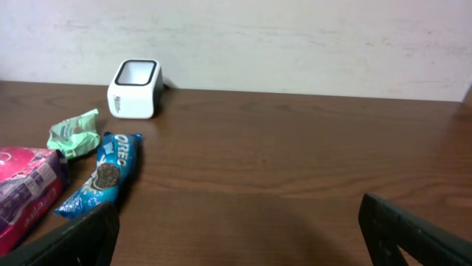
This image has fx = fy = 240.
Would the fingers be to the right of the blue Oreo pack at pixel <116, 154> in this picture? (yes/no) yes
Tell me if the green packet at pixel <74, 137> is on the left or right side of the fingertips as seen in the image. left
